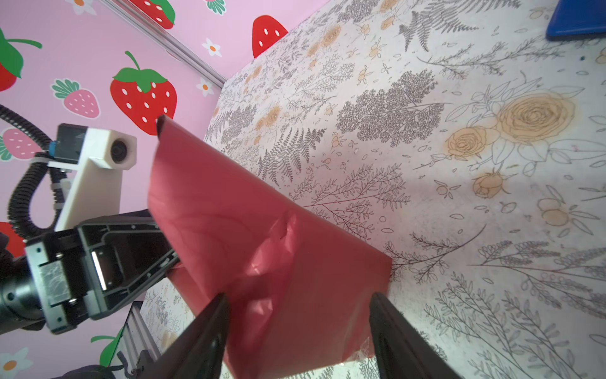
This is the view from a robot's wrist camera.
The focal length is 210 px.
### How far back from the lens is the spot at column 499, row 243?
About 5.8 inches.

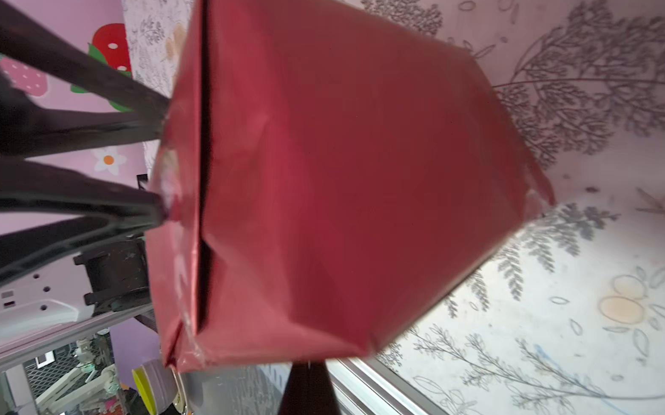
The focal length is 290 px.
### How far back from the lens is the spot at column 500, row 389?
About 6.6 inches.

